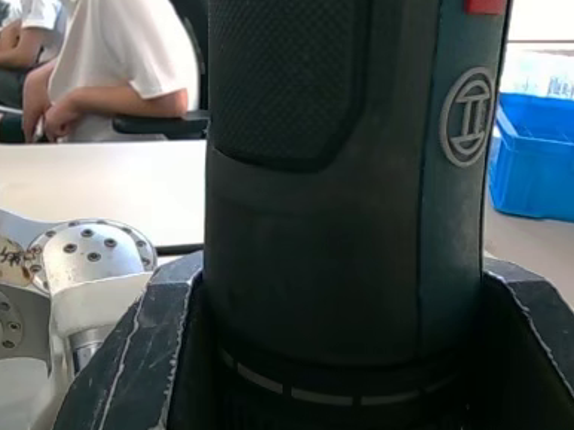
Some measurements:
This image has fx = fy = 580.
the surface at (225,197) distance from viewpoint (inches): 3
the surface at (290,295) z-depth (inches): 3
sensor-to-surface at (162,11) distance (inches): 46
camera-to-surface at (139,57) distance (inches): 45
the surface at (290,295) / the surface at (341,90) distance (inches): 1
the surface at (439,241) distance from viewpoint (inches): 3
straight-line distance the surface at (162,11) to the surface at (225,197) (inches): 47
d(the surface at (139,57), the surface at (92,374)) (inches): 46
